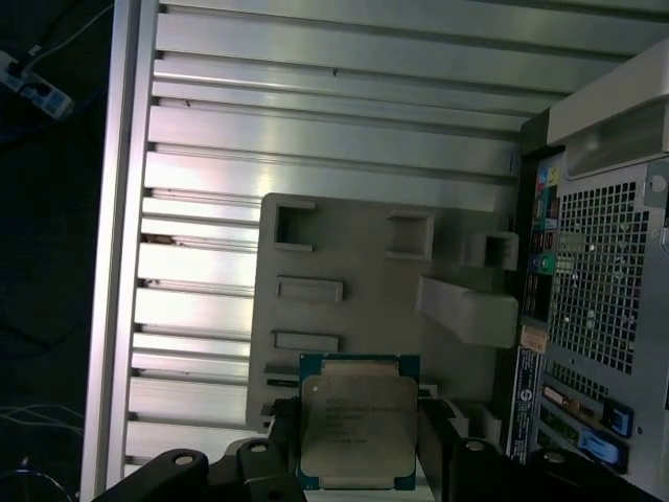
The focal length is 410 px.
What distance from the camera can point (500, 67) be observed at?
36.1 cm

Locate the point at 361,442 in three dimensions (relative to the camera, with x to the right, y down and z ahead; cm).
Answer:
(0.9, 6.6, 14.6)

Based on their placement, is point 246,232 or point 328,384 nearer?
point 328,384

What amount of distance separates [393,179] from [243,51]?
17.0cm

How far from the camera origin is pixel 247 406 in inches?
14.10

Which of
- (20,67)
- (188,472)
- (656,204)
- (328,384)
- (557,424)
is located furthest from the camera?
(20,67)

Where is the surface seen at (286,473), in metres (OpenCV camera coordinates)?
(-0.011, 0.051, 0.096)

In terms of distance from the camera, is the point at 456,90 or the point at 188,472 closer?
the point at 188,472

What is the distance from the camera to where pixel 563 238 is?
11.92 inches

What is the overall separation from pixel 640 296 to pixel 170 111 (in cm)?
36.6

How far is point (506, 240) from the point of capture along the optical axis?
329 mm

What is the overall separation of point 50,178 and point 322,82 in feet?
3.606

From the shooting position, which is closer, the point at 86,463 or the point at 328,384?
the point at 328,384

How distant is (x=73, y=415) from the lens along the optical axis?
3.803 ft

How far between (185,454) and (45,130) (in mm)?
1340

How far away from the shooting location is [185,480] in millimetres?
93

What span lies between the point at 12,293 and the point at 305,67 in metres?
1.206

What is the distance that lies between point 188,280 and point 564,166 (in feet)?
1.042

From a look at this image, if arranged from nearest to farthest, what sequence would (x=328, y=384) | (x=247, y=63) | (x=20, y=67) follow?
(x=328, y=384) < (x=247, y=63) < (x=20, y=67)

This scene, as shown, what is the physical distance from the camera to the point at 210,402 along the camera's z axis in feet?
1.198

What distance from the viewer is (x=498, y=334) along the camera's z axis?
0.730ft

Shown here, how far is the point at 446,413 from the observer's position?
13.7cm

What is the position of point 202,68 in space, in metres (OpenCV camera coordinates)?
(-0.114, -0.162, 0.354)
